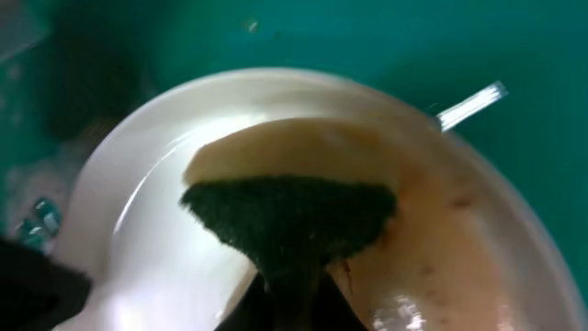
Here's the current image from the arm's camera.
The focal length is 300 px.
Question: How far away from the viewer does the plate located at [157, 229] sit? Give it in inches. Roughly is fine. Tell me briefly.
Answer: In camera coordinates, the plate located at [157, 229] has a depth of 5 inches.

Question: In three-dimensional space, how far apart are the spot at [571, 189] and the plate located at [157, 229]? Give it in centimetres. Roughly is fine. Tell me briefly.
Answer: The estimated distance from the plate located at [157, 229] to the spot at [571, 189] is 15 centimetres.

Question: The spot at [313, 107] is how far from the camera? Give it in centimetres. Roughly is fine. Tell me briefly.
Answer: Looking through the camera, the spot at [313, 107] is about 11 centimetres away.

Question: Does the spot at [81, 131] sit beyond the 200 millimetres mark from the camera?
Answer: No

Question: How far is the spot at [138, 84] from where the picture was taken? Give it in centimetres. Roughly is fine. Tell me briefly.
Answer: From the viewpoint of this photo, the spot at [138, 84] is 14 centimetres away.

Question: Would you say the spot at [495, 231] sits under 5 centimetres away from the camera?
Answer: No

